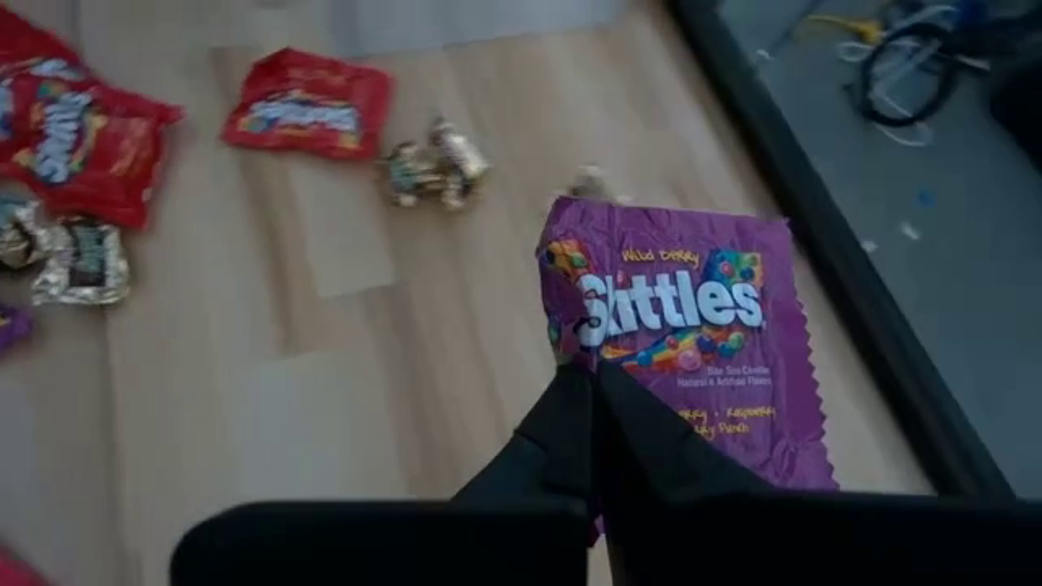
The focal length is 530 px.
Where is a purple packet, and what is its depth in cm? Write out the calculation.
Location: (684, 344)
Endpoints: (547, 326), (808, 355)
Apparent span = sqrt((808 - 547)^2 + (355 - 326)^2) = 263 px
Physical span: about 6.0 cm
Distance from the camera = focal length * physical span / apparent span = 530 * 6.0 / 263 = 12.1 cm
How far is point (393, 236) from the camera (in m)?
0.291
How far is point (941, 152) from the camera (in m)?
1.729
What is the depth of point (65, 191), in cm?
24.4
